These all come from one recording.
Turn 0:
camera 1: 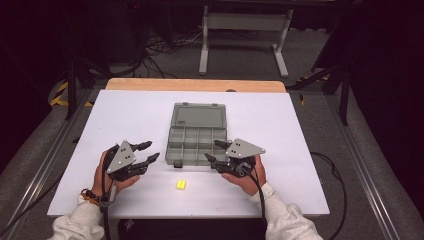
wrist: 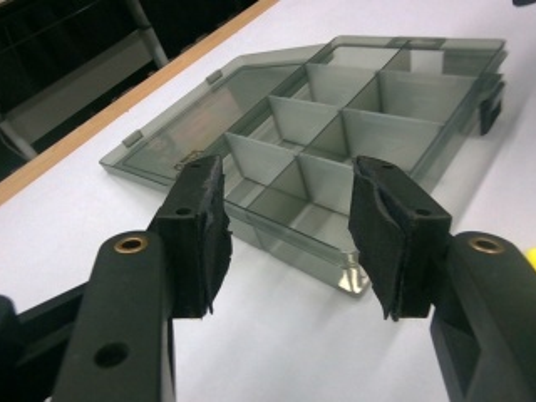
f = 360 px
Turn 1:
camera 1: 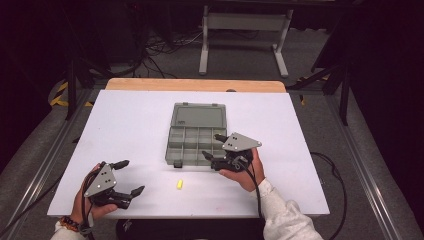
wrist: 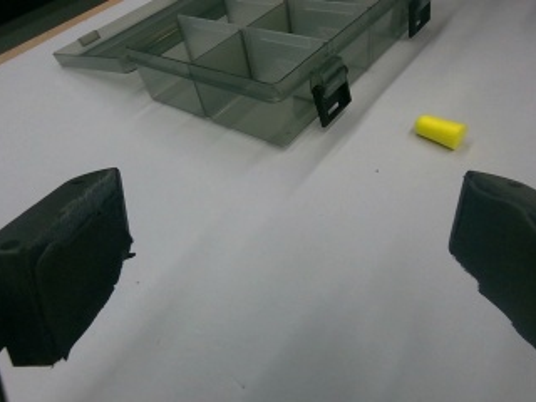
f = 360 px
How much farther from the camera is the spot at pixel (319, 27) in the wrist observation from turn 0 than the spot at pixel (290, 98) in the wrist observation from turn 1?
25.6 cm
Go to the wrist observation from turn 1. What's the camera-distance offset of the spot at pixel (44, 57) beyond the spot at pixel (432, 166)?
about 18.1 cm
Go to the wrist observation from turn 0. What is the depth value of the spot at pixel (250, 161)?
about 25.0 cm
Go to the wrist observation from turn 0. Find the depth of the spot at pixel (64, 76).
about 162.9 cm
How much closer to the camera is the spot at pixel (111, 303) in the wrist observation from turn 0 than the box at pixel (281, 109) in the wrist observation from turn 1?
12.9 cm
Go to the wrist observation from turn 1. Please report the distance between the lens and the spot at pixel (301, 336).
about 13.5 cm
